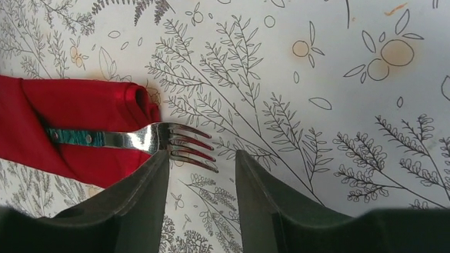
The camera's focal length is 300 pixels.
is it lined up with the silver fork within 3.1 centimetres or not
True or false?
false
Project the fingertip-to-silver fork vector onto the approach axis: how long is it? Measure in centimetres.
3.7 centimetres
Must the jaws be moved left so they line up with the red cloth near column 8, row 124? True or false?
true
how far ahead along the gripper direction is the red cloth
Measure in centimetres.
9.4 centimetres
